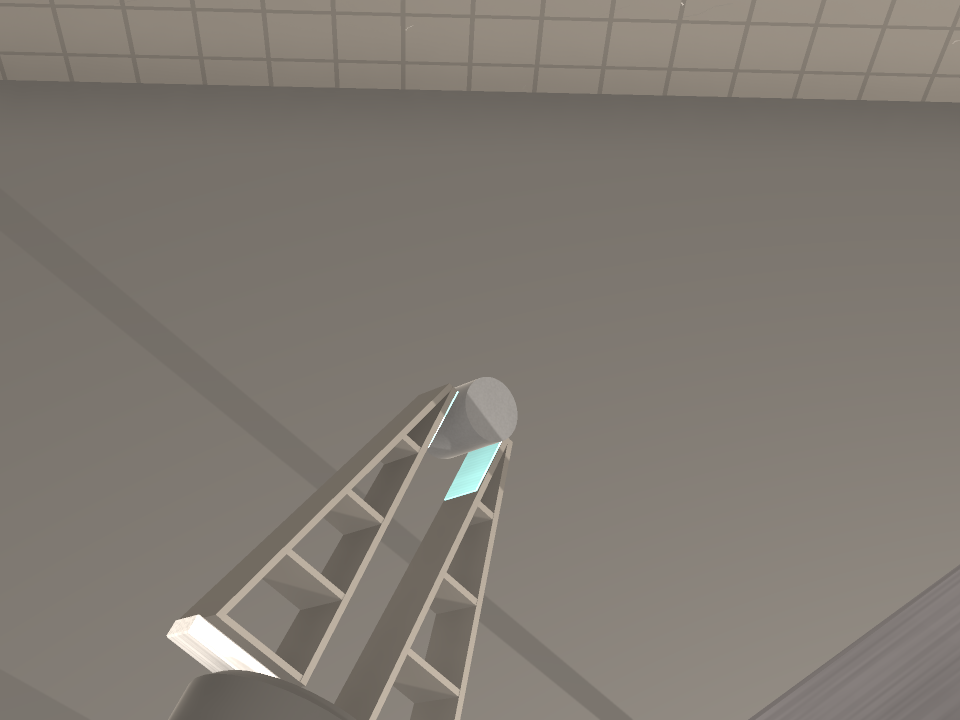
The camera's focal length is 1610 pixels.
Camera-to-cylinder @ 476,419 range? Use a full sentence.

The distance between the lens and the cylinder @ 476,419 is 50 cm.

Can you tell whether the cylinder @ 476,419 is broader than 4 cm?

No.

